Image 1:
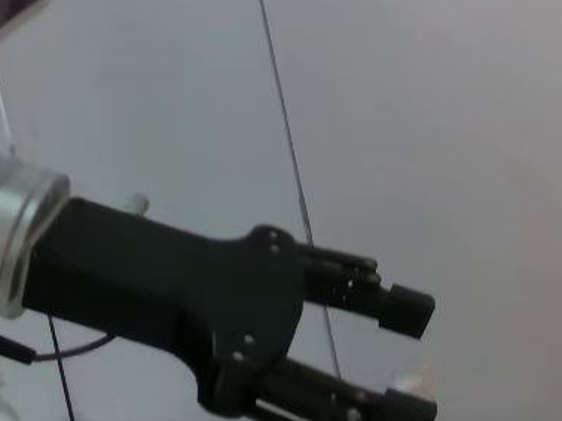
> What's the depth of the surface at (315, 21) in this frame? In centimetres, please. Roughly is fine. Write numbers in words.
Sixty-eight centimetres
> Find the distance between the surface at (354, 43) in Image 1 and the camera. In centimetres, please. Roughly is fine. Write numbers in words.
Sixty-six centimetres
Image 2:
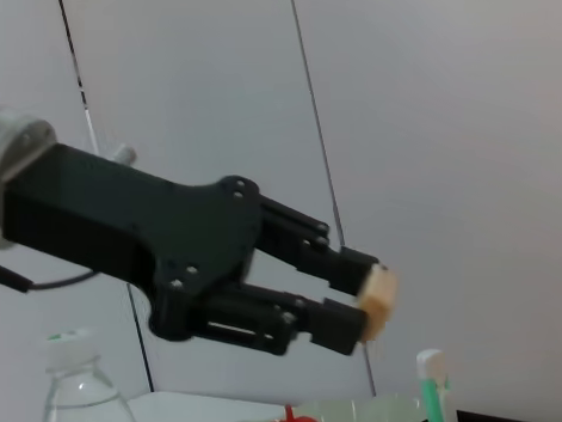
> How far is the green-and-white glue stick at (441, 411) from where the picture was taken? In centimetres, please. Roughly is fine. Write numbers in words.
Thirty-six centimetres
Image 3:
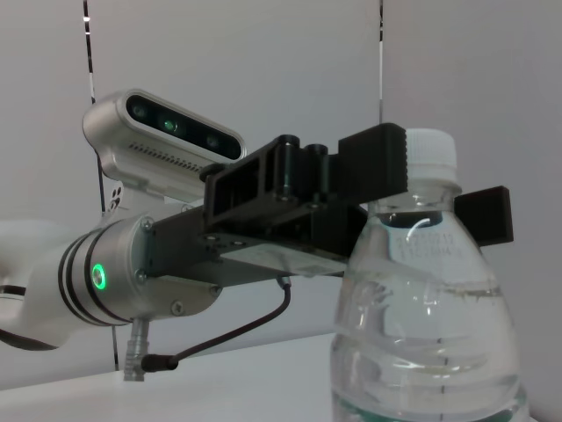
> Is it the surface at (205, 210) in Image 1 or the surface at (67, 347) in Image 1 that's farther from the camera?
The surface at (67, 347) in Image 1
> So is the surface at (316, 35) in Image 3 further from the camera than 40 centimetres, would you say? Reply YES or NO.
YES
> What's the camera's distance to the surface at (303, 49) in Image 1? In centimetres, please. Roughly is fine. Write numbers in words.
Sixty-nine centimetres
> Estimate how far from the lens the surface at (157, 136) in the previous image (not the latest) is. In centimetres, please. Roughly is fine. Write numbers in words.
Ninety-one centimetres
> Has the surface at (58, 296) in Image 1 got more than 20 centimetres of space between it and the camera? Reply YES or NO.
YES
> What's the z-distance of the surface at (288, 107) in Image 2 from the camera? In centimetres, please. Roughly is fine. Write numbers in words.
Seventy-four centimetres
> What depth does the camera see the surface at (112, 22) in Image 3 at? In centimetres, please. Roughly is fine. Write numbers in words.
Sixty-seven centimetres
